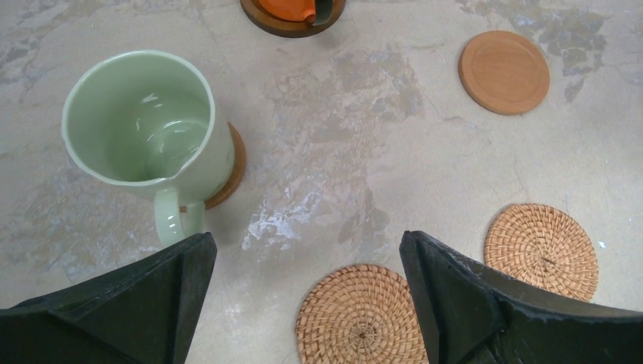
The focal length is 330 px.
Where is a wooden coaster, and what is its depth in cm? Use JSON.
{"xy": [503, 70], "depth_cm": 31.7}
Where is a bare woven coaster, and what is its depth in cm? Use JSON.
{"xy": [539, 249], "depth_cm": 27.7}
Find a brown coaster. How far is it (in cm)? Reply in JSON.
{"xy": [289, 29], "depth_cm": 30.8}
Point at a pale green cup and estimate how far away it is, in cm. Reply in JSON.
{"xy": [145, 130], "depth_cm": 25.3}
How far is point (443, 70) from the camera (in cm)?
31.9
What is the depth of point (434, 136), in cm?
30.2
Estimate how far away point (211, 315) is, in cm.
25.5
